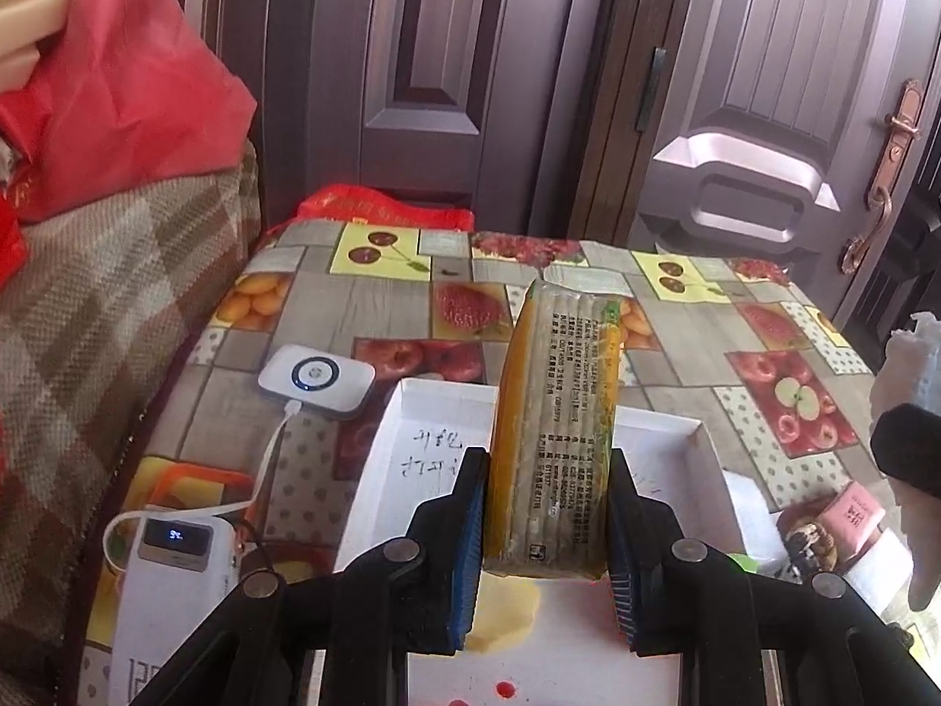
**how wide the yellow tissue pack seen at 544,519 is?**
Something like 2.7 cm.

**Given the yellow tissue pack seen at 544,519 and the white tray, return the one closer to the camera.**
The closer one is the yellow tissue pack.

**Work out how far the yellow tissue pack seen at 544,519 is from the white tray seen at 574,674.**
20.5 cm or so.

